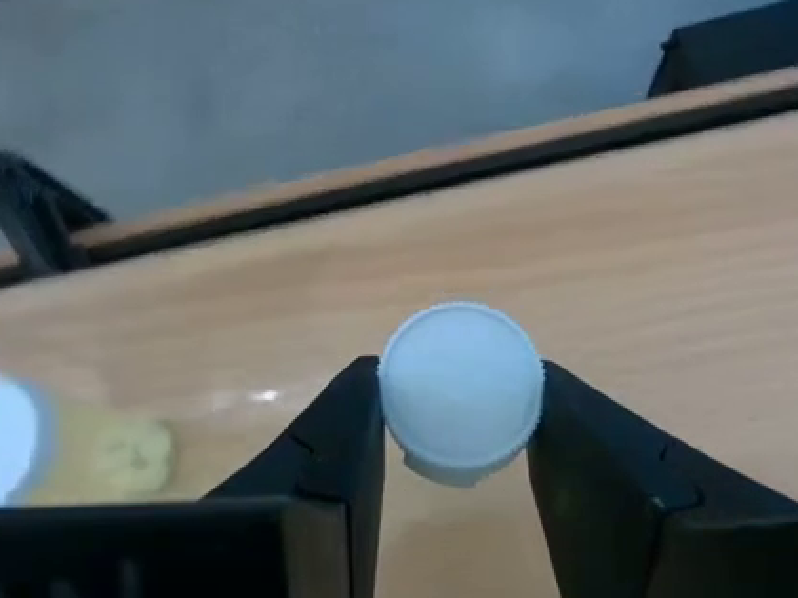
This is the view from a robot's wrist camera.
Question: Which side edge of the image does the white-capped bottle at 459,385 manage to be nearer to than the yellowish bottle at 27,442, left or right?
Answer: right

Question: Shove the white-capped bottle at 459,385 away from the yellowish bottle at 27,442: does it go left or right in this picture?
Answer: right

